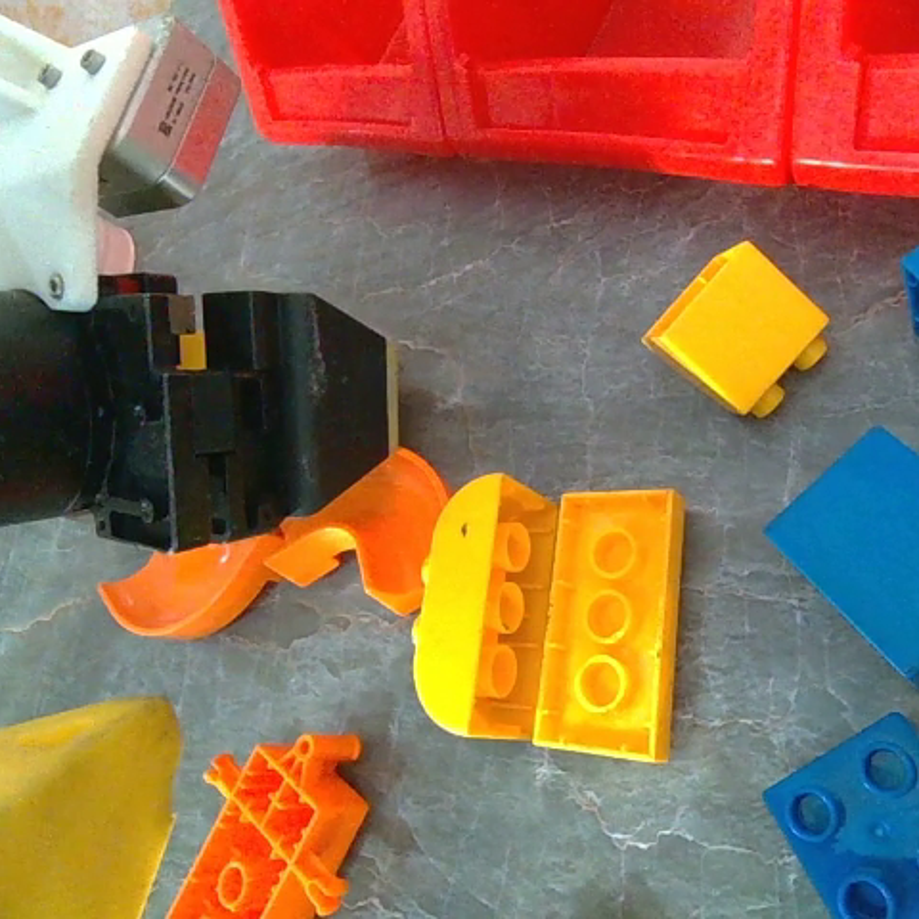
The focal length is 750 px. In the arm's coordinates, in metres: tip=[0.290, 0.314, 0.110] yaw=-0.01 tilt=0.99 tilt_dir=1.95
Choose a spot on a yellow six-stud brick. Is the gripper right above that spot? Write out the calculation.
Yellow six-stud brick: at (548, 613)
Spot straight below the gripper: (765, 761)
Error right in the picture ≈ -0.052 m
Error up in the picture ≈ 0.038 m
Picture right, in the arm's axes = (cos(yaw), sin(yaw)) = (cos(-0.01), sin(-0.01)) = (1.000, -0.010)
Picture up, in the arm's axes = (-sin(yaw), cos(yaw)) = (0.010, 1.000)
Move = error right × picture right + error up × picture up = -0.052 × (1.000, -0.010) + 0.038 × (0.010, 1.000) = (-0.052, 0.039) m
Goal = tip + move = (0.290, 0.314) + (-0.052, 0.039) = (0.238, 0.353) m
Distance to move = √((-0.052)² + 0.039²) = 0.065 m
Lined up (within 0.02 m)? 0.065 ≥ 0.02, so no
